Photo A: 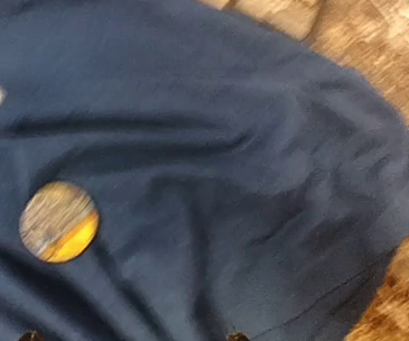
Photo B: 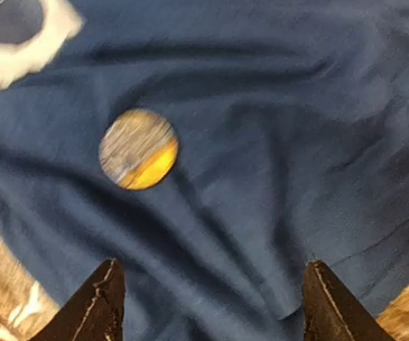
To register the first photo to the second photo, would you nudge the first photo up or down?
Up
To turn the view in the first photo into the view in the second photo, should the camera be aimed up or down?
Down
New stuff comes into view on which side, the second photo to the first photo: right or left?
Right
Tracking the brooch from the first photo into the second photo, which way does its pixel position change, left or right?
Right
